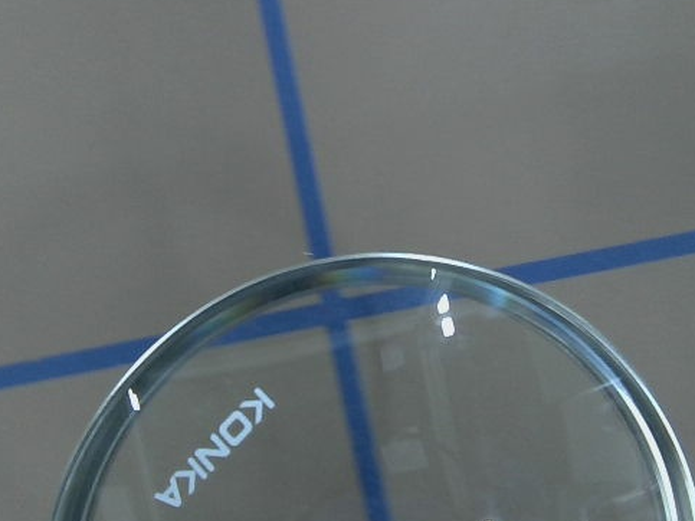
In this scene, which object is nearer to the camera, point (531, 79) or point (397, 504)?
point (397, 504)

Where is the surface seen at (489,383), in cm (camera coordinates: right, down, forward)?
(5.9, 5.1, 27.3)

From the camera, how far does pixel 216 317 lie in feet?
0.625

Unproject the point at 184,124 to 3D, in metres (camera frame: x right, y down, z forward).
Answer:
(-0.072, -0.060, 0.297)

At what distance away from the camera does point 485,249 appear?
0.294m

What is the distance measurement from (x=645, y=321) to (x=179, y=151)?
21.9 centimetres

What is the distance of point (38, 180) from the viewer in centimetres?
29.5

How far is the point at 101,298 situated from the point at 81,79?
9.7cm

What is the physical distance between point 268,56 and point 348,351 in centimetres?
13.5

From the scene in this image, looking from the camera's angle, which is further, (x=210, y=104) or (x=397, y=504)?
(x=210, y=104)

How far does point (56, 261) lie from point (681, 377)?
278mm

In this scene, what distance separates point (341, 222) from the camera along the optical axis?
11.59 inches

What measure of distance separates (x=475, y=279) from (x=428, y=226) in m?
0.100

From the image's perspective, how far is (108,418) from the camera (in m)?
0.185

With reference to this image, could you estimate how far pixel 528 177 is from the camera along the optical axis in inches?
11.69

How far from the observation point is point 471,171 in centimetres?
29.7

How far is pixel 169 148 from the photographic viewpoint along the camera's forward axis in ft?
0.970

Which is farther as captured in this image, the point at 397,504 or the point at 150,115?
the point at 150,115

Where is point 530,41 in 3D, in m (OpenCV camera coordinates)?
(0.083, -0.099, 0.302)

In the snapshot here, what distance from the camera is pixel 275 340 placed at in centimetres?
28.7

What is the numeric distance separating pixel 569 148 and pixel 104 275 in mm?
212
